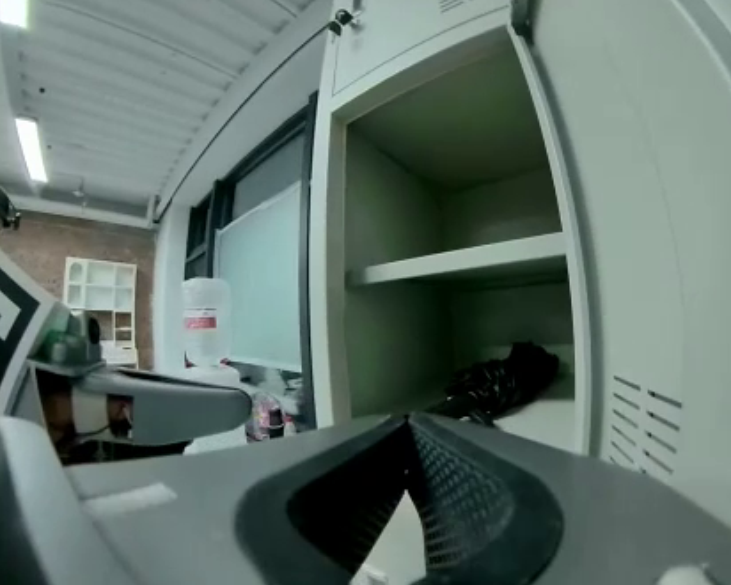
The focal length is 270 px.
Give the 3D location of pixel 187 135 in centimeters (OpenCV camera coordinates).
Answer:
(-180.5, -150.3, 222.9)

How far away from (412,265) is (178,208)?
12.863 feet

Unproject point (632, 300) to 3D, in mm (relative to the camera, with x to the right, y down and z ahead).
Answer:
(136, 5, 98)

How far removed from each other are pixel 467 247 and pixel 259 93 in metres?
1.905

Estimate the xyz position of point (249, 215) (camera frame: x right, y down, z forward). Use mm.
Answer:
(-987, -636, 2168)

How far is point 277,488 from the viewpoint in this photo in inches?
2.22

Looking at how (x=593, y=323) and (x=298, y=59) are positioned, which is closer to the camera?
(x=593, y=323)

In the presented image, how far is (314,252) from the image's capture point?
0.312m

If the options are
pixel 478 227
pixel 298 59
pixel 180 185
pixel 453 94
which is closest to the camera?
pixel 453 94

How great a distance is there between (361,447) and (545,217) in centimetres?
55.9

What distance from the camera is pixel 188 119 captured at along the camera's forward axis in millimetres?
2003

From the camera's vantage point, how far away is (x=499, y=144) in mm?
379

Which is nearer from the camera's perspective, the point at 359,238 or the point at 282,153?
the point at 359,238

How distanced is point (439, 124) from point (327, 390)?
0.384 meters

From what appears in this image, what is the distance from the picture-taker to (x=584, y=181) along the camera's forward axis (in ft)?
0.436

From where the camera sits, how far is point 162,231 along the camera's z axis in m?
3.193

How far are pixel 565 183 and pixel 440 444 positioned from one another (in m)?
0.177

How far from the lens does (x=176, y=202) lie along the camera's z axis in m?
3.115

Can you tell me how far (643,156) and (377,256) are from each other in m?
0.350

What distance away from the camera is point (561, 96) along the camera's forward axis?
0.136 m

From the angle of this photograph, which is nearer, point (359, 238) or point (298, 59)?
point (359, 238)

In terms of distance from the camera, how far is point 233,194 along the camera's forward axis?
2590 mm

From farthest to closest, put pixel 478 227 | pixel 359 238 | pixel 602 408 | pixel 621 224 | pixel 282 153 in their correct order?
pixel 282 153 > pixel 478 227 > pixel 359 238 > pixel 602 408 > pixel 621 224
